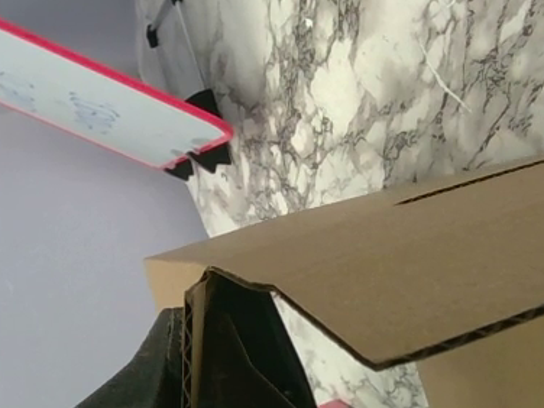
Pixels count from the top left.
Input: Let me know whether the spot at column 317, row 353 is farther from the camera than 30 cm. (Y/N)
Output: Y
Input: When you look at this picture and think about how far things are from the camera, which would you say is nearer, the spot at column 152, row 362 or the spot at column 2, row 334? Reply in plain English.
Output: The spot at column 152, row 362 is closest.
Input: Depth to the spot at column 437, row 123, please. Reply in plain English.
Output: That's 27.8 cm.
